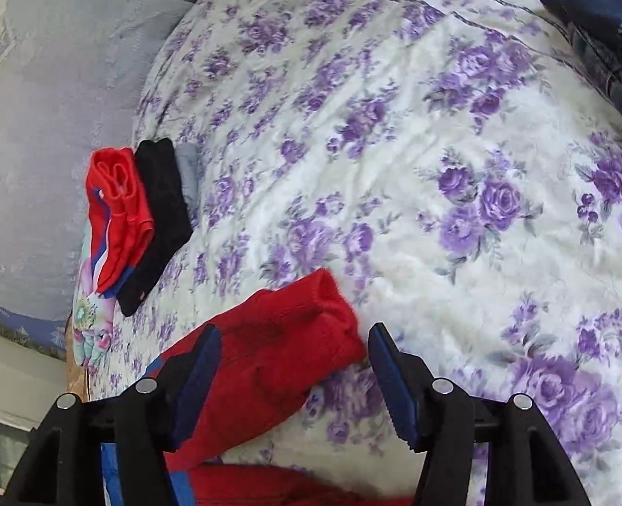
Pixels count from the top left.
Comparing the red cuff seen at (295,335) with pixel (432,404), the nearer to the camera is pixel (432,404).
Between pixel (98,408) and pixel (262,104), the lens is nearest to pixel (98,408).
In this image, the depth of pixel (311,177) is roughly 20 cm.
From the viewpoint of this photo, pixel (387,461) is 10 cm away.
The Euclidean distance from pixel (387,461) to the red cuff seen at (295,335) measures 8 cm.
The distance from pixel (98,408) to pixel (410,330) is 12 cm.
